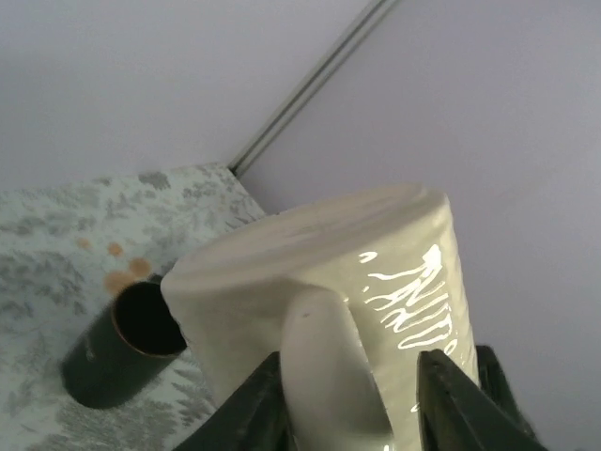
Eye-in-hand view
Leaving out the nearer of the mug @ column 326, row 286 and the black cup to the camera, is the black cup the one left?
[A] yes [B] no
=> [A]
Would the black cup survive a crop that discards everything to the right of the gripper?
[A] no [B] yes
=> [B]
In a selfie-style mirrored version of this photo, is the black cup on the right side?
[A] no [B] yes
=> [B]
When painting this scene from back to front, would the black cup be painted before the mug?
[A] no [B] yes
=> [B]
